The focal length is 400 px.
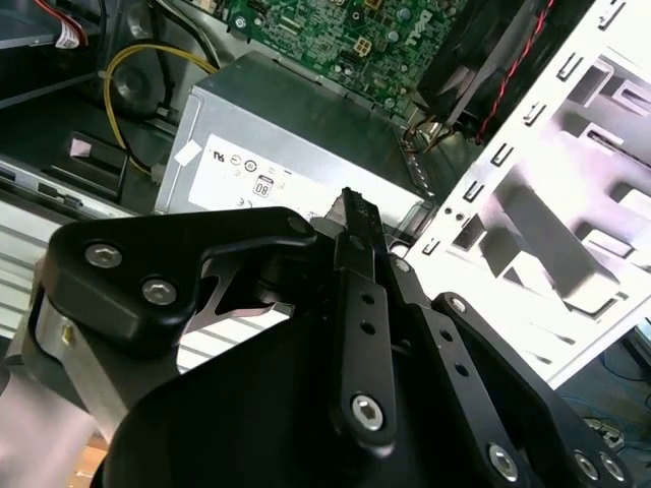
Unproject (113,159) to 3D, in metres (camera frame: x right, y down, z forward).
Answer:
(-0.116, -0.045, 0.221)

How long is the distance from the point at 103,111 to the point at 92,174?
14.5 centimetres

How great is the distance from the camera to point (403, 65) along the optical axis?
307 mm

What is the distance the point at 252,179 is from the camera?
0.716ft

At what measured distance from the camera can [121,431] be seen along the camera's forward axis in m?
0.056

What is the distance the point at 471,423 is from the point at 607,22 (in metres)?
0.173

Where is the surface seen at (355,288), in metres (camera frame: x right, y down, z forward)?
(0.007, 0.011, 0.097)

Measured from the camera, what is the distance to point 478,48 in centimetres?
20.5

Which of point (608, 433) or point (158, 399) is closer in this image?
point (158, 399)

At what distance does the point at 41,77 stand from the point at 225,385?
0.297 metres

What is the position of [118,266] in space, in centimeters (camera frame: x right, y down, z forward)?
(-3.9, 0.5, 7.6)

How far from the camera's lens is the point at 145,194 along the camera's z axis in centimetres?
25.6

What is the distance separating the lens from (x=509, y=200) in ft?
1.253

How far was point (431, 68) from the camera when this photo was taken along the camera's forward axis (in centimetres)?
26.3

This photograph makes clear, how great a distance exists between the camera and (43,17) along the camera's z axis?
269 mm

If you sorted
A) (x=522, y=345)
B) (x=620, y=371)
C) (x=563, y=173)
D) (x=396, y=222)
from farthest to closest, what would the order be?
1. (x=620, y=371)
2. (x=522, y=345)
3. (x=563, y=173)
4. (x=396, y=222)

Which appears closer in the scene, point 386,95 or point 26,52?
point 26,52

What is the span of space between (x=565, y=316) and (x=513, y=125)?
1.208 feet

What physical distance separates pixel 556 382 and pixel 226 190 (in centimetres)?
51.7

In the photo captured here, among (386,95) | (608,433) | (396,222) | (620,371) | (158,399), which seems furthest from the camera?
(608,433)

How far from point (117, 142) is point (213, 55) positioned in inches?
3.89

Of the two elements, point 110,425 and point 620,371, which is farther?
point 620,371

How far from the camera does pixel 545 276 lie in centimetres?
42.2
